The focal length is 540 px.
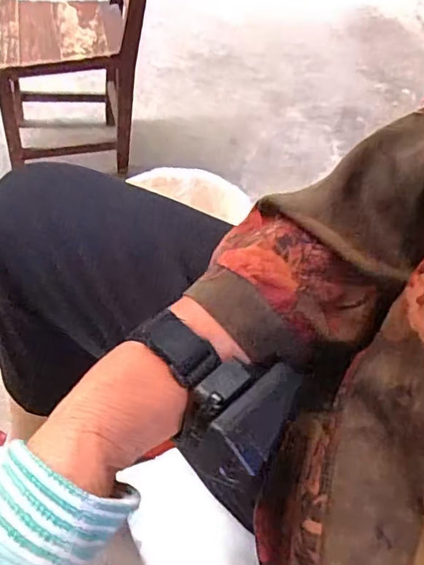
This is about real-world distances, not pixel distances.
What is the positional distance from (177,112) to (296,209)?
1199 mm

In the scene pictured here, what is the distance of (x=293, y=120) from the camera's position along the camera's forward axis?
4.823 ft

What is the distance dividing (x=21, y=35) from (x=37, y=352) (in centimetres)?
80.5

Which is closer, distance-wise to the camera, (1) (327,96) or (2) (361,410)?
(2) (361,410)

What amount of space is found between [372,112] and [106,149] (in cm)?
72.6

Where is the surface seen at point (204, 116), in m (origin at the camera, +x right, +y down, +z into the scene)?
(-0.025, -0.439, 1.454)

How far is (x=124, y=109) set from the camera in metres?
1.156

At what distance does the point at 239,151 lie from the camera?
1399 millimetres

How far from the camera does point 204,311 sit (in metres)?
0.298

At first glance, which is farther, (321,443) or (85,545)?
(321,443)

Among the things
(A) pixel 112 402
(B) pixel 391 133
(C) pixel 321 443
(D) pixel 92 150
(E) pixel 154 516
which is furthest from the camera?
(D) pixel 92 150

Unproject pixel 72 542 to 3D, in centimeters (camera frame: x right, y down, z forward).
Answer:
(-6.0, 11.2, 22.3)

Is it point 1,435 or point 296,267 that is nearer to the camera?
point 296,267

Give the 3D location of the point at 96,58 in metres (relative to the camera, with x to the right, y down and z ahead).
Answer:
(-0.227, -0.434, 1.038)

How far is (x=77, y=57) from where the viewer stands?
3.374 ft

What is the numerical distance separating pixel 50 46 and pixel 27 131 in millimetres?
377

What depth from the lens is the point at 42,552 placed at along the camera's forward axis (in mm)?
215

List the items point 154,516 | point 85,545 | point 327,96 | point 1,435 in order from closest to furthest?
point 85,545
point 154,516
point 1,435
point 327,96

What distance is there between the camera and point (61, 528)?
0.221 meters

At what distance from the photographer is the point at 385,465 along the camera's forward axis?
0.250 m

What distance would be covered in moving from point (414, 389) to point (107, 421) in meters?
0.137

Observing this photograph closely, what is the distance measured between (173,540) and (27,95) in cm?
118.9

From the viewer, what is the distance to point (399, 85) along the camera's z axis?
1579mm
